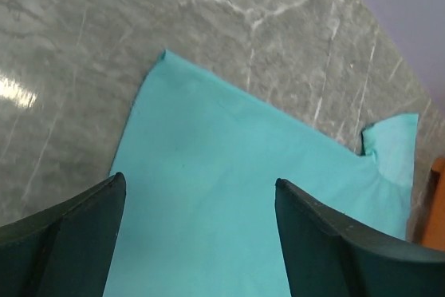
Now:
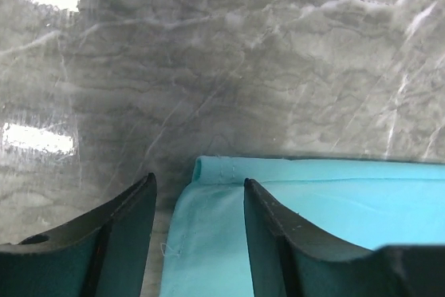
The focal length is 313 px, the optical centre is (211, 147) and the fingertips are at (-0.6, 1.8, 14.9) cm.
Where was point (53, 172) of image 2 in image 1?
[64, 31]
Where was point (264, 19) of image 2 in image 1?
out of view
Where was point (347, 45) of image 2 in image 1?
[225, 22]
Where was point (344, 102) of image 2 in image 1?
[224, 52]
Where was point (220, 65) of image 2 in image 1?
[165, 7]
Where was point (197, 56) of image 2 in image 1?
out of view
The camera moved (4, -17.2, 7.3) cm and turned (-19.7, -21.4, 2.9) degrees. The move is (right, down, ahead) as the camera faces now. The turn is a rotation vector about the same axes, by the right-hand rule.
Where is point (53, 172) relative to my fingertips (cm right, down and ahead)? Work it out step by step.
Match in image 1: (64, 31)
Lens distortion: small
Corrected for the turn = (64, 31) rotated by (19.7, 21.4, -2.9) degrees = (167, -87)
Parallax in y = -87 − 172 = -259 px
Pixels from centre = -87 − 147 = -234 px
Depth = (focal length × move down − pixels from centre × move ahead) ÷ parallax = (313 × (-17.2) − (-234) × 7.3) ÷ (-259) = (-5383.6 − (-1708.2)) ÷ (-259) = -3675.4 ÷ (-259) = 14.2 cm
Right of the camera = (x − centre x) × depth ÷ focal length = (53 − 211) × 14.2 ÷ 313 = -7.2 cm
Down from the camera = (y − centre y) × depth ÷ focal length = (172 − 147) × 14.2 ÷ 313 = 1.1 cm
Offset = (right, down, depth) − fingertips = (-7.2, 1.1, 14.2) − (-0.6, 1.8, 14.9) = (-6.6, -0.7, -0.7) cm
Is that point where the fingertips would close? no
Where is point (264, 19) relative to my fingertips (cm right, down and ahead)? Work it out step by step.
Match in image 1: out of view, so can't triangulate
Estimated depth ≈ 14.0 cm
Right of the camera = (x − centre x) × depth ÷ focal length = (264 − 211) × 14.0 ÷ 313 = 2.4 cm
Down from the camera = (y − centre y) × depth ÷ focal length = (19 − 147) × 14.0 ÷ 313 = -5.7 cm
Offset = (right, down, depth) − fingertips = (2.4, -5.7, 14.0) − (-0.6, 1.8, 14.9) = (3.0, -7.5, -0.9) cm
Is that point where the fingertips would close? no
